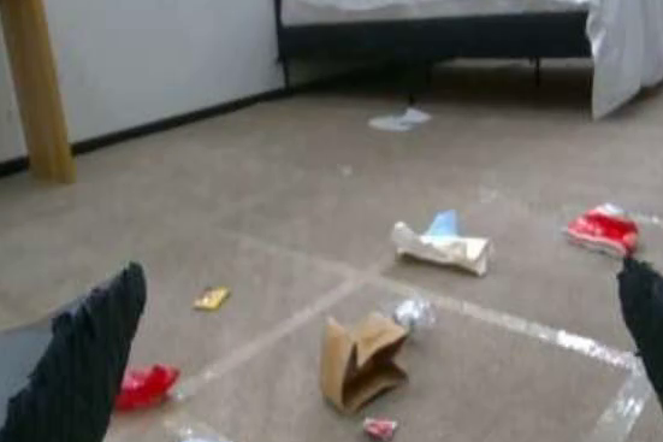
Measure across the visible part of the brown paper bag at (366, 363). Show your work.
Physical size ~ 12.9 cm
Edge pixels: (320, 363), (396, 363)
Size in pixels = 396 - 320 = 76 px
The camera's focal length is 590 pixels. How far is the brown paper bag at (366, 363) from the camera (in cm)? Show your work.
Distance = focal length * physical size / size in pixels = 590 * 12.9 / 76 = 100.1 cm
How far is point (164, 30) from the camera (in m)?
3.048
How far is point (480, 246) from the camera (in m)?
1.299
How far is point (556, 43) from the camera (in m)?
2.478
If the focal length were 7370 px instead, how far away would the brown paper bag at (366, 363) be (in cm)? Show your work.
Distance = focal length * physical size / size in pixels = 7370 * 12.9 / 76 = 1251.0 cm
